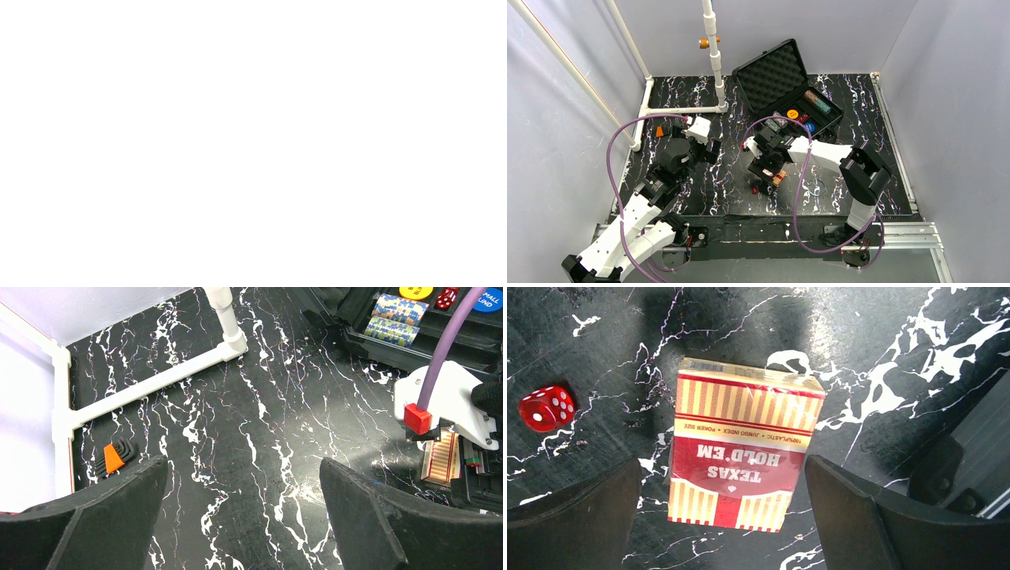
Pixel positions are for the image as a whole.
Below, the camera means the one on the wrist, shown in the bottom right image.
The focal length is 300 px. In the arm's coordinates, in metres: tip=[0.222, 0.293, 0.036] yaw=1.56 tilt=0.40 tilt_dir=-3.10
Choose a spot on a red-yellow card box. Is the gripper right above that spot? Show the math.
Red-yellow card box: pixel (742, 442)
Where the gripper would land: (724, 459)
Offset right in the image ≈ 0.009 m
Offset up in the image ≈ 0.011 m
Image right, in the arm's axes = (cos(yaw), sin(yaw)) = (cos(1.56), sin(1.56)) = (0.011, 1.000)
Image up, in the arm's axes = (-sin(yaw), cos(yaw)) = (-1.000, 0.011)
Move = offset right × image right + offset up × image up = 0.009 × (0.011, 1.000) + 0.011 × (-1.000, 0.011) = (-0.011, 0.009) m
New position = tip + move = (0.222, 0.293) + (-0.011, 0.009) = (0.211, 0.302) m
Distance to move = √((-0.011)² + 0.009²) = 0.014 m
Lined up (within 0.02 m)? 0.014 < 0.02, so yes
